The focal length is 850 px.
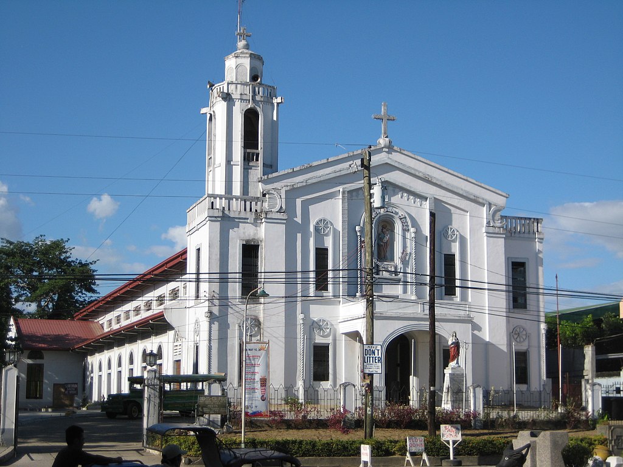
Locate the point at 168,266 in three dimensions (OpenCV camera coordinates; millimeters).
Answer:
(-8086, 1845, 48438)

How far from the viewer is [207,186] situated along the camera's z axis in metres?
44.4

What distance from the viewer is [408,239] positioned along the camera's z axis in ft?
138

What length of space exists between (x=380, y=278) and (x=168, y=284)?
50.6 ft

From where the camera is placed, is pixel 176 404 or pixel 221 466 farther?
pixel 176 404

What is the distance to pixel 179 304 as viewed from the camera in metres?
42.1

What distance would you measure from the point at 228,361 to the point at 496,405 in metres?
12.7

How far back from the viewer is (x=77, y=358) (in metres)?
66.5

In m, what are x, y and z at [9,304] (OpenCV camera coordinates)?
(-12.34, 2.92, 34.91)

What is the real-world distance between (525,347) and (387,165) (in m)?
11.5

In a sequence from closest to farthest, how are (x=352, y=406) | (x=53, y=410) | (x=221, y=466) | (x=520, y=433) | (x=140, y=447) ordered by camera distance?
(x=221, y=466), (x=520, y=433), (x=140, y=447), (x=352, y=406), (x=53, y=410)

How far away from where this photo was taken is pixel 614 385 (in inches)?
1909

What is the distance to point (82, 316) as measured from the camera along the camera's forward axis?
7344 centimetres

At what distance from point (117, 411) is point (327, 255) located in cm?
1244

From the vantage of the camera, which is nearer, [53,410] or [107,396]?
[107,396]

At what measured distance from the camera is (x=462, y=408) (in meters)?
35.5

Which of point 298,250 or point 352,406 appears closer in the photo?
point 352,406

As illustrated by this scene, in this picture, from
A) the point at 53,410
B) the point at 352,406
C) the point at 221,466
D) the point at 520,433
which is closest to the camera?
the point at 221,466

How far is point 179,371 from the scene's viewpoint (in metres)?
43.3

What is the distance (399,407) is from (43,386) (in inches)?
1485

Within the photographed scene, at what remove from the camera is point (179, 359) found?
43.7 m

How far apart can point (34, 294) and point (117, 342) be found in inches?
956

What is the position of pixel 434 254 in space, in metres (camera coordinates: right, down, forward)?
(4.61, 0.79, 32.12)
